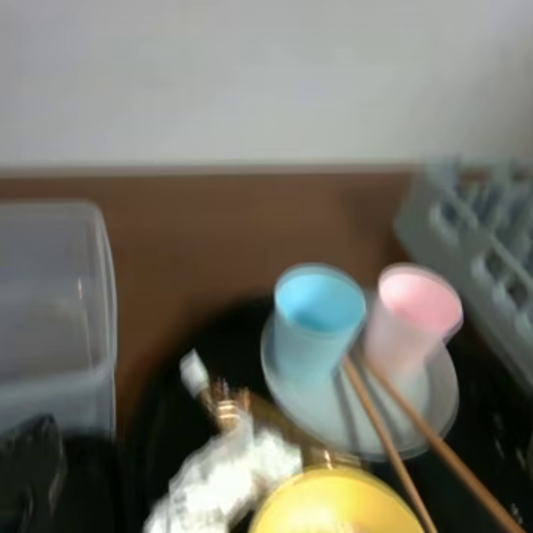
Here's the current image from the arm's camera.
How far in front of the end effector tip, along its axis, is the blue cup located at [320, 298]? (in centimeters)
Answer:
31.2 centimeters
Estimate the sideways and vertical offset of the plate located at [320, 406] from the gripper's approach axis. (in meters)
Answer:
right by 0.019 meters and down by 0.226 meters
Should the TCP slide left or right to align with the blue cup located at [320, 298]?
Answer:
right
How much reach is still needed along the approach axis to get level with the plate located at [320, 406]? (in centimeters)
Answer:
25.8 centimeters
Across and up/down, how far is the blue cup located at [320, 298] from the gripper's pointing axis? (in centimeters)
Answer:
right by 1.9 centimeters and down by 14.6 centimeters
